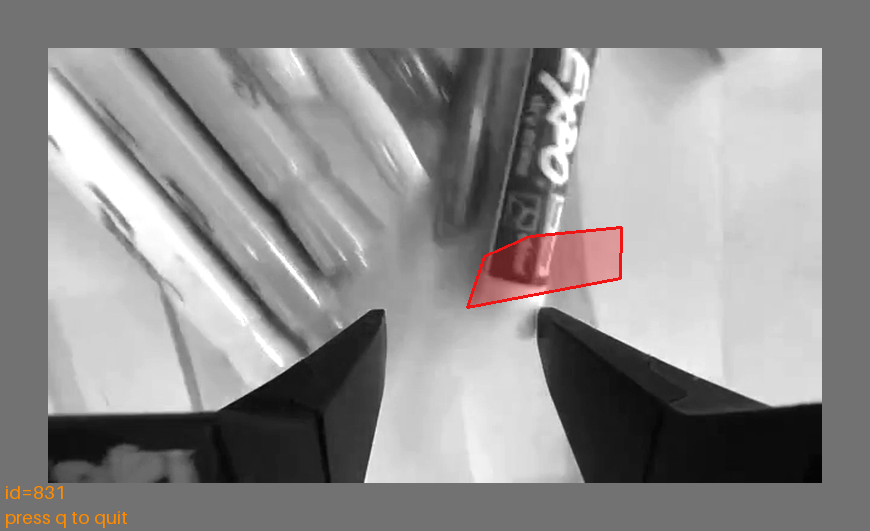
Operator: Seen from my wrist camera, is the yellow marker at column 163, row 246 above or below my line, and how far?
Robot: 0.024 meters up
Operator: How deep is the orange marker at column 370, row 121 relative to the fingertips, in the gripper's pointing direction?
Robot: 0.016 meters
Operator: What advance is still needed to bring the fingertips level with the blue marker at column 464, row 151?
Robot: 0.016 meters
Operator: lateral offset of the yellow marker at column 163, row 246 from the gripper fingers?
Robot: 0.080 meters to the left
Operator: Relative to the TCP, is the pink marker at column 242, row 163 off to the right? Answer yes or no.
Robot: no
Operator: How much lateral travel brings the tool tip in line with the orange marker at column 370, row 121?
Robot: 0.027 meters to the left
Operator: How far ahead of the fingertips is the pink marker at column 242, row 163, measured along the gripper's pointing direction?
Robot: 0.007 meters
